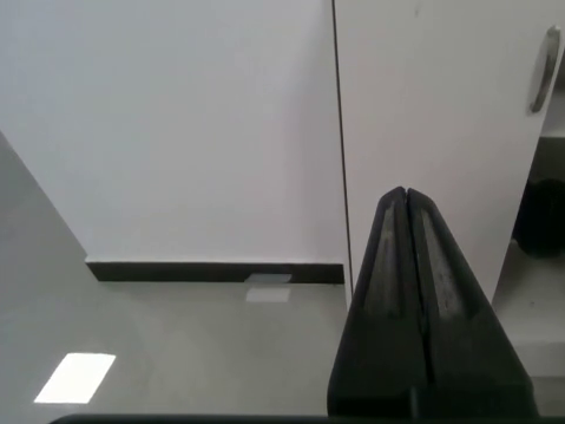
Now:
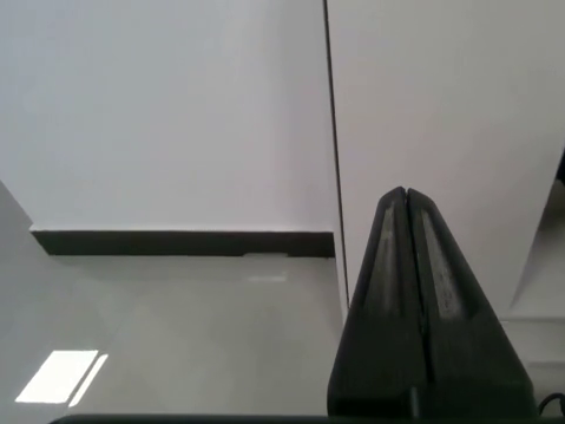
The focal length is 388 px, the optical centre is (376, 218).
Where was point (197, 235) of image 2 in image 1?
[225, 266]
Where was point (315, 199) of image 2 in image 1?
[325, 237]
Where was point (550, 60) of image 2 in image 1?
[500, 173]
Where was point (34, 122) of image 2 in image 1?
[101, 180]
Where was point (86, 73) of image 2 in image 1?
[147, 146]
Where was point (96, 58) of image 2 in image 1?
[156, 135]
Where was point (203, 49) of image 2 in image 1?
[241, 130]
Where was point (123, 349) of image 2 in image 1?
[168, 363]
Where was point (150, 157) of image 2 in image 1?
[191, 206]
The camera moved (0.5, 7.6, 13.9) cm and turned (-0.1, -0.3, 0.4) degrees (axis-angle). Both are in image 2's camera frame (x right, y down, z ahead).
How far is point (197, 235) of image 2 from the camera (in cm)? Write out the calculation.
In image 1: (225, 266)
Lens distortion: small
With the camera's turn undone = (225, 266) rotated by (0.1, 0.3, -0.4) degrees = (228, 266)
Parallax in x = 228 - 197 = 31 px
Pixels from centre = 228 - 376 = -148 px
Depth = (focal length · move right - pixels from centre · move ahead) / parallax = (388 · 0.5 - (-148) · 13.9) / 31 = (194 - (-2057.2)) / 31 = 2251.2 / 31 = 72.6 cm
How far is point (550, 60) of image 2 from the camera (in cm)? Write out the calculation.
In image 1: (500, 173)
Lens distortion: small
With the camera's turn undone = (500, 173) rotated by (0.1, 0.3, -0.4) degrees = (502, 171)
Parallax in y = 171 - 60 = 111 px
Pixels from centre = 171 - 218 = -47 px
Depth = (focal length · move down - pixels from centre · move ahead) / parallax = (388 · 7.6 - (-47) · 13.9) / 111 = (2948.8 - (-653.3)) / 111 = 3602.1 / 111 = 32.5 cm
